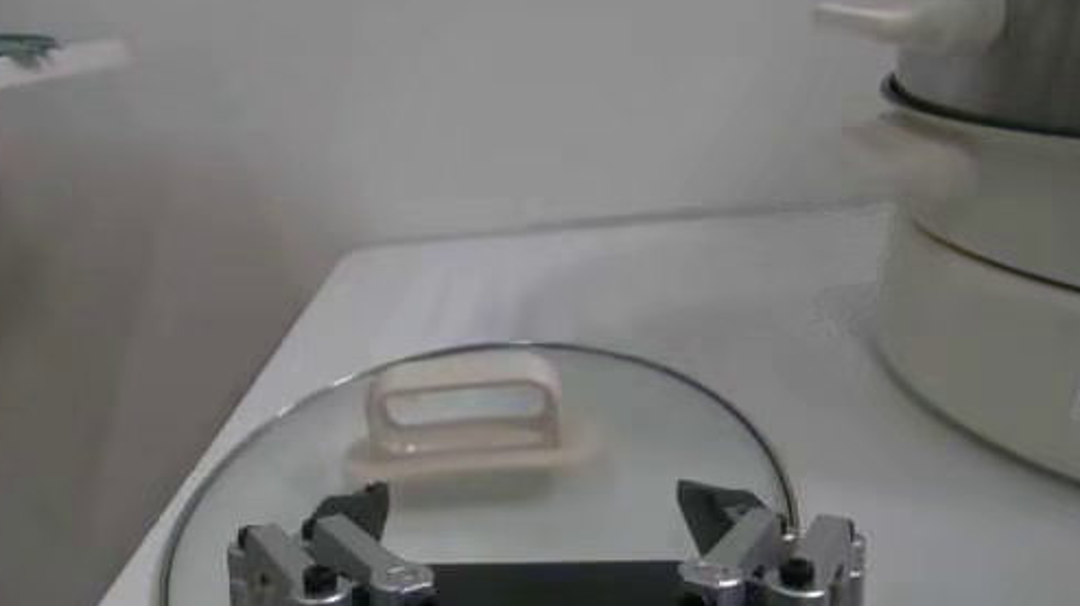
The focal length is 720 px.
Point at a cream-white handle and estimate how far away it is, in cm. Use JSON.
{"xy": [941, 18], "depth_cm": 27.4}
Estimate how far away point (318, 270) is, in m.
0.705
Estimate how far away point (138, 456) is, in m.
0.807
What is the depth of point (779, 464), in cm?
33.3
